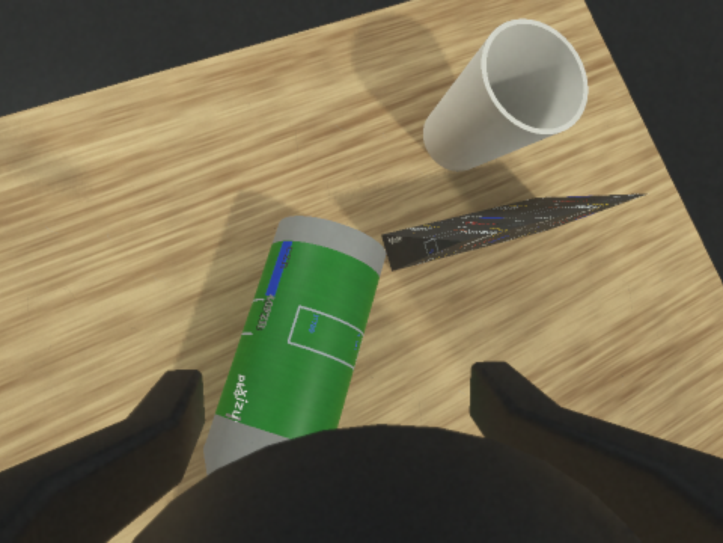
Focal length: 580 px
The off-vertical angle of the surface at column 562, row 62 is 7°.
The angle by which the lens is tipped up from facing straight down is 23°.
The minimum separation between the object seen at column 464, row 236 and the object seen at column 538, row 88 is 3 centimeters.
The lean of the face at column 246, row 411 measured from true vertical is 48°.
